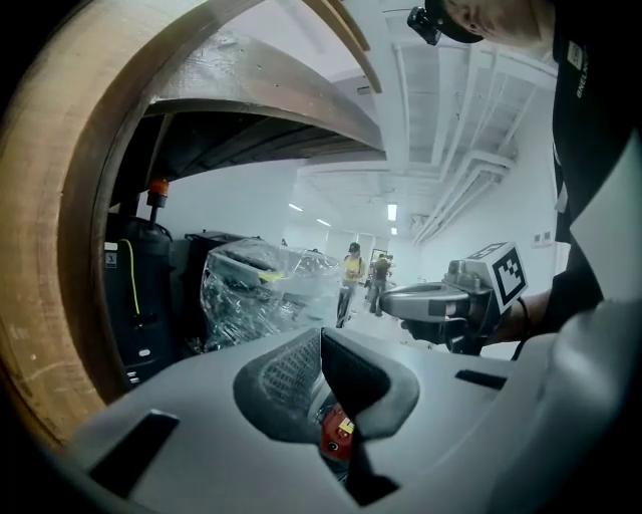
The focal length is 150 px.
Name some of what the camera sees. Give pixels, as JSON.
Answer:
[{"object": "red vacuum cleaner", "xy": [336, 439]}]

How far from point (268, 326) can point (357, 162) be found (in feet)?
6.987

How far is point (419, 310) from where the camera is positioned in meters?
0.150

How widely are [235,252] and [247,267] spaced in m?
0.171

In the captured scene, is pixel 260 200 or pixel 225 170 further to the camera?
pixel 260 200

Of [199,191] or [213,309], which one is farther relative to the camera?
[199,191]

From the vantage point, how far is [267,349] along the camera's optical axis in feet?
0.245

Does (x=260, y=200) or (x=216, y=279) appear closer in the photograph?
(x=216, y=279)

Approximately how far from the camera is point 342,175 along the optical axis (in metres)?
2.270

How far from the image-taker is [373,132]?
1.001 metres

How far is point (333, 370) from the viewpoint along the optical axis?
91 mm

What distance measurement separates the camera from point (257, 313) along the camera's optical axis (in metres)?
0.514

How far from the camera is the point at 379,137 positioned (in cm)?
119.3

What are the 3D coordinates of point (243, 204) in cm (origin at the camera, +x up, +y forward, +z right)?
(62.4, 168.1, -93.9)

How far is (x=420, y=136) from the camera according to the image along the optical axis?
1.249m

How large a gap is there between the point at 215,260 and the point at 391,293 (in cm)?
65.1

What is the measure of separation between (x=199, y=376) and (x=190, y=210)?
1691 millimetres

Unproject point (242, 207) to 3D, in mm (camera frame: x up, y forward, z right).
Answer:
(587, 1683, -950)
